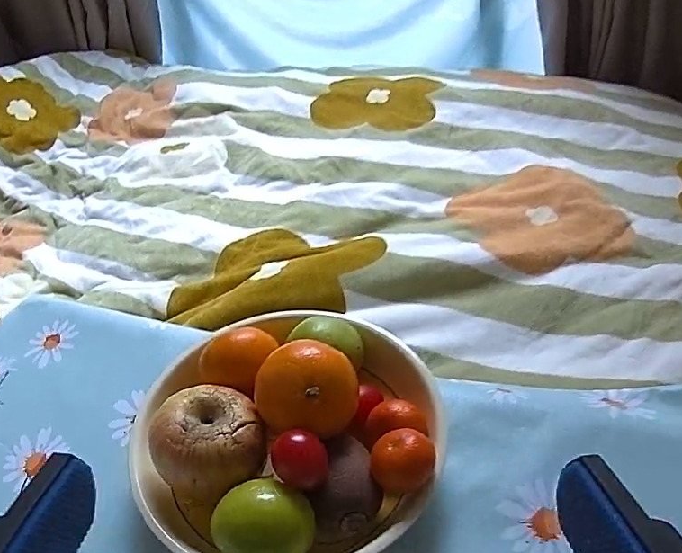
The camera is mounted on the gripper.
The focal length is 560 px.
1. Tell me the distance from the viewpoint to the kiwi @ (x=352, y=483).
28.8 centimetres
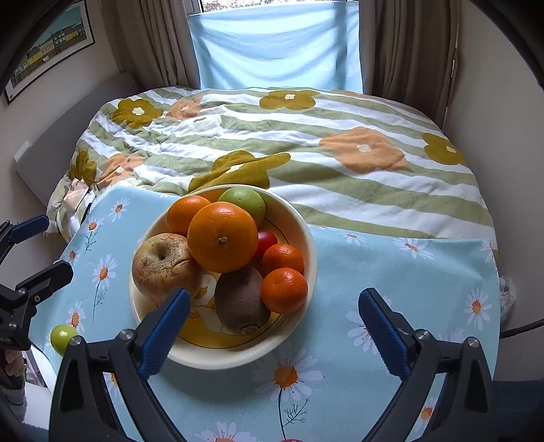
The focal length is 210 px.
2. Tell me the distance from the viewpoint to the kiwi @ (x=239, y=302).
15.9 centimetres
